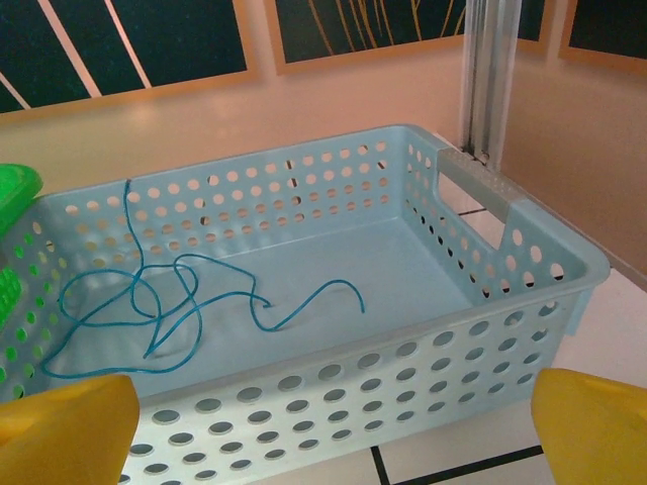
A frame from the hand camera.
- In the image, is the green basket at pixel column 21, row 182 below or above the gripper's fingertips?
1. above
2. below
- 1.
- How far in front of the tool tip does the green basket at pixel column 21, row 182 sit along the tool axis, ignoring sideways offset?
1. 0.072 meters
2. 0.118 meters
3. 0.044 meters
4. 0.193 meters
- 4.
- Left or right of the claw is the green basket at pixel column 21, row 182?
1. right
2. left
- 2.
